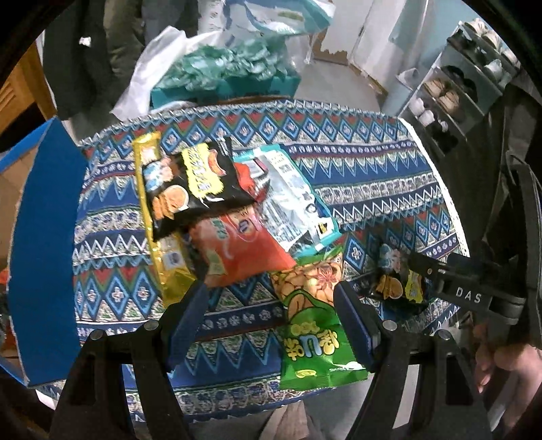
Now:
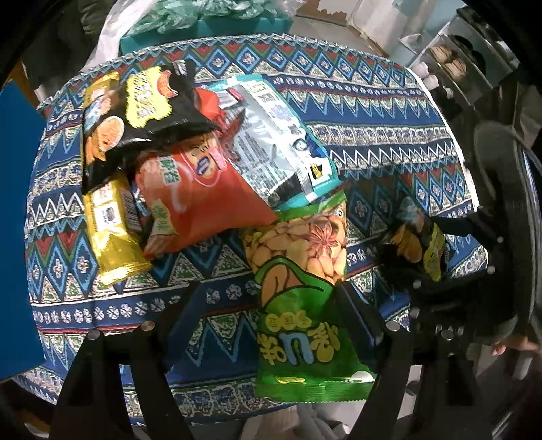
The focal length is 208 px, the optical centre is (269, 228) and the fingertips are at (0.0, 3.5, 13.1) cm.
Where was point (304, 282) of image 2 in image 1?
[315, 305]
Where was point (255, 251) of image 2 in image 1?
[283, 286]
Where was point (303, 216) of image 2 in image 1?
[313, 262]
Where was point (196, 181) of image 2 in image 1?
[239, 238]
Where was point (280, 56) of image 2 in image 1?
[293, 125]
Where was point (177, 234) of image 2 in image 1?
[226, 274]
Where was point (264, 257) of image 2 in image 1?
[289, 290]
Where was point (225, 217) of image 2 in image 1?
[261, 263]
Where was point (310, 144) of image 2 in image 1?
[318, 207]
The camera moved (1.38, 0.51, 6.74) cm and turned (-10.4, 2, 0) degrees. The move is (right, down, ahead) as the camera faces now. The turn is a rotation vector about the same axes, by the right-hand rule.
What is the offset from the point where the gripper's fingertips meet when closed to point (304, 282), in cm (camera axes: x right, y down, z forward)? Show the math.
In image 1: (315, 305)
Lens distortion: too large to triangulate
Depth: about 10.5 cm
Right of the camera: about 1.8 cm
Down from the camera: about 2.9 cm
Offset = (right, down, depth) - fingertips = (1.8, 2.9, 10.5) - (0.0, 3.5, 13.1) = (1.8, -0.6, -2.6) cm
Would closing now pinch that exact spot? maybe
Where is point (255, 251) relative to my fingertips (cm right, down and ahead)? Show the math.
In image 1: (283, 286)
Lens distortion: small
Corrected for the turn = (283, 286) rotated by (10.4, -2, 0) degrees = (275, 247)
Shift in x = 275 - 255 = 20 px
Pixels from centre = 275 - 269 = 6 px
Depth = (focal length * move right - pixels from centre * move ahead) / shift = (208 * 1.38 - 6 * 6.74) / 20 = (287.04 - 40.44) / 20 = 246.6 / 20 = 12.3 cm
Right of the camera = (x - centre x) * depth / focal length = (255 - 269) * 12.3 / 208 = -0.8 cm
Down from the camera = (y - centre y) * depth / focal length = (251 - 228) * 12.3 / 208 = 1.4 cm
Offset = (right, down, depth) - fingertips = (-0.8, 1.4, 12.3) - (0.0, 3.5, 13.1) = (-0.8, -2.1, -0.8) cm
Would closing now pinch that exact spot? no
